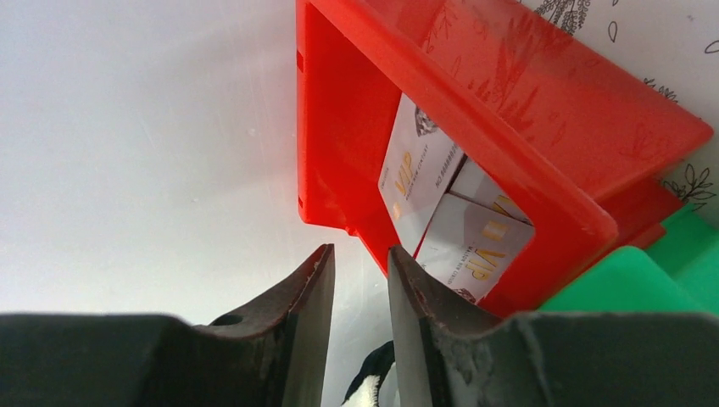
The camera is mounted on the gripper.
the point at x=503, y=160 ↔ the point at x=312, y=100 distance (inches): 3.9
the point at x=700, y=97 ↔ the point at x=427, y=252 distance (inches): 4.6
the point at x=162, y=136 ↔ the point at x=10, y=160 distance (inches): 2.0
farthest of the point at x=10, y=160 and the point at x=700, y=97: point at x=10, y=160
